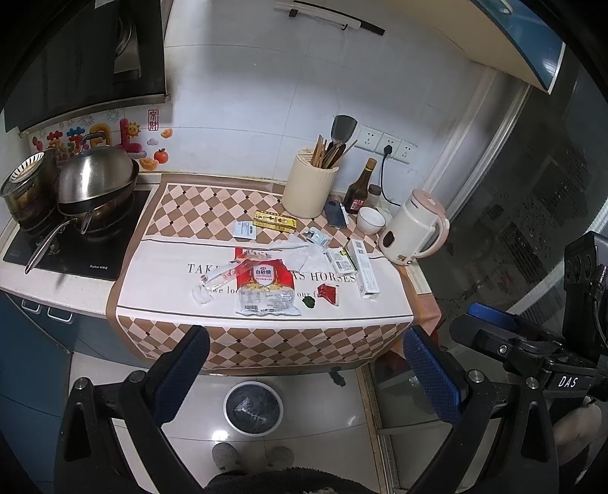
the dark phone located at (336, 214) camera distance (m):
0.847
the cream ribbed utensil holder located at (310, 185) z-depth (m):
0.699
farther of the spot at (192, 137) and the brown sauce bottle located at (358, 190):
brown sauce bottle located at (358, 190)
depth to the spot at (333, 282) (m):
0.636
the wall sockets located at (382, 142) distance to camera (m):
0.753
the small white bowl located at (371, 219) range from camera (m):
0.811
